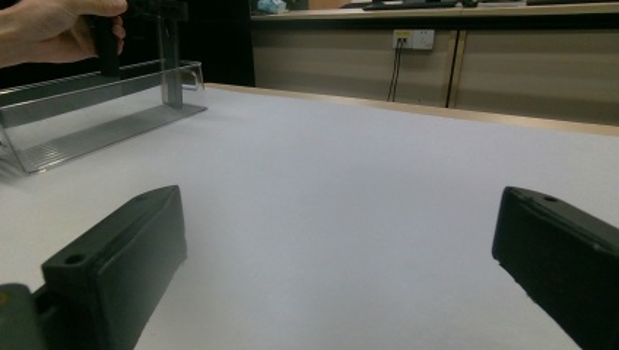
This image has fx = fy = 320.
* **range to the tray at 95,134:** 38.3 cm.
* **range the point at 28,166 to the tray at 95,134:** 7.3 cm.
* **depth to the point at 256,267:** 20.8 cm.
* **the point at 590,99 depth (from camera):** 125.0 cm.
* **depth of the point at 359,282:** 19.3 cm.
